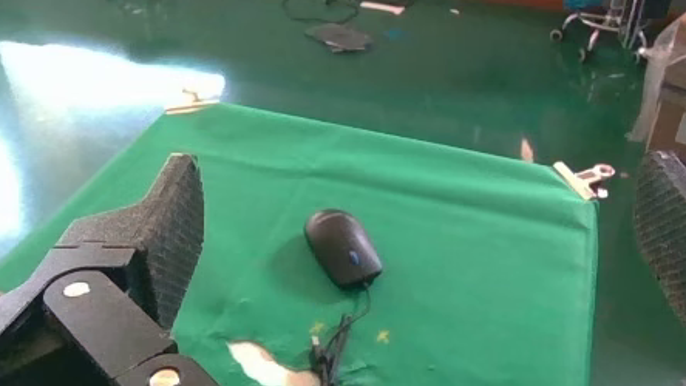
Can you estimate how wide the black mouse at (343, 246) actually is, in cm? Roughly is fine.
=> Just about 6 cm.
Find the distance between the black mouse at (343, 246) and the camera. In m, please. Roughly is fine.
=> Roughly 0.68 m from the viewpoint.
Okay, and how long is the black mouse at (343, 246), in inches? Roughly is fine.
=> Maybe 4 in.
